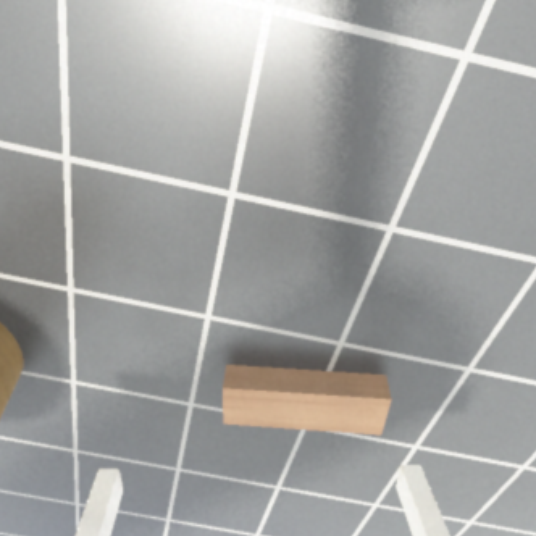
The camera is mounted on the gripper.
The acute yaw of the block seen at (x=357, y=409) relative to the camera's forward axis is 89 degrees.
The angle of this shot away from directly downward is 34 degrees.
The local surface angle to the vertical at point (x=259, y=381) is 1 degree.
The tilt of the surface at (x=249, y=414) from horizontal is 0 degrees.
